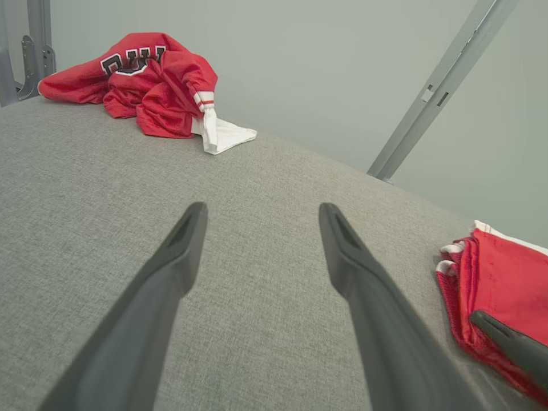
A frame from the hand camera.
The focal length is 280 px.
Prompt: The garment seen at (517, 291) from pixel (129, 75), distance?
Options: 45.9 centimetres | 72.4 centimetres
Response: 45.9 centimetres

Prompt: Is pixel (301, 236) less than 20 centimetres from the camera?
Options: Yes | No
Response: No

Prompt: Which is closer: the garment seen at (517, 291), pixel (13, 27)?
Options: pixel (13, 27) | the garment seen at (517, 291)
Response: the garment seen at (517, 291)

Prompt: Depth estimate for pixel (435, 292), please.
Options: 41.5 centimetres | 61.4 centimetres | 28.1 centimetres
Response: 28.1 centimetres

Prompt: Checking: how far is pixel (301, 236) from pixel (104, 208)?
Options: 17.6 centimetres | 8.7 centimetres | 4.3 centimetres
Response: 17.6 centimetres

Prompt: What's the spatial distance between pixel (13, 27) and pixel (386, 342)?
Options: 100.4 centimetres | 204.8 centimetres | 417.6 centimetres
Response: 100.4 centimetres

